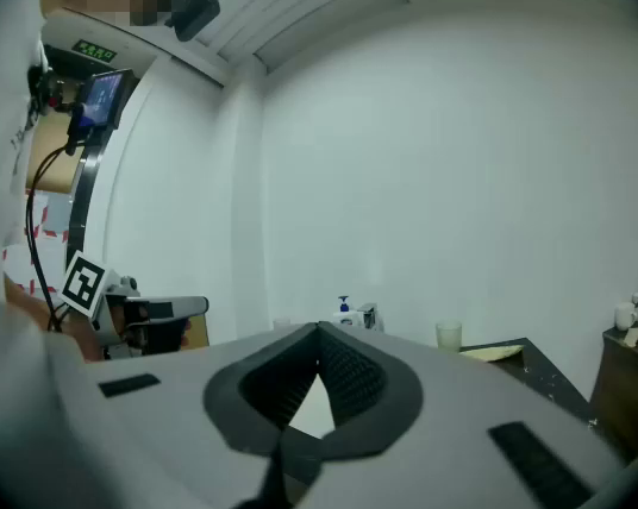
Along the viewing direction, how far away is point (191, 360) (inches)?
2.2 inches
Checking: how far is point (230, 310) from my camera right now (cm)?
78.5 centimetres
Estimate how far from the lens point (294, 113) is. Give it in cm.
87.1 centimetres
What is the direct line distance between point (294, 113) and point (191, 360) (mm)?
1200 millimetres
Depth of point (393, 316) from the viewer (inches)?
24.4 inches
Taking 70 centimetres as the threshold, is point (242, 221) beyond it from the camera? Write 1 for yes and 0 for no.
1
